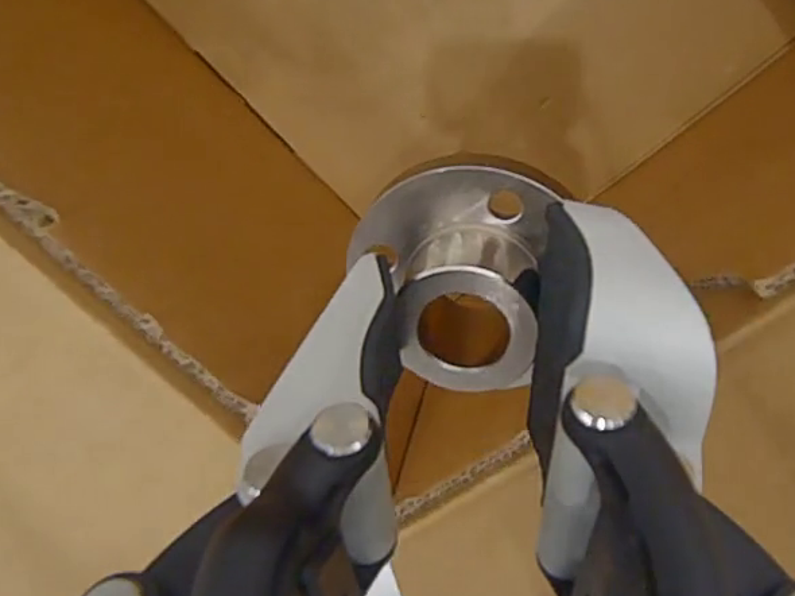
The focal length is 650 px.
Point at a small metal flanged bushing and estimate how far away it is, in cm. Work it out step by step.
Pixel: (457, 232)
Opposite edges: (427, 380), (465, 163)
Apparent size = √((465 - 427)² + (380 - 163)²) = 220 px
Physical size ≈ 4.3 cm
Depth = focal length × physical size / apparent size = 650 × 4.3 / 220 = 12.7 cm
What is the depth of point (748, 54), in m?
0.28
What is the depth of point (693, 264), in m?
0.20
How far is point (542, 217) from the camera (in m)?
0.12
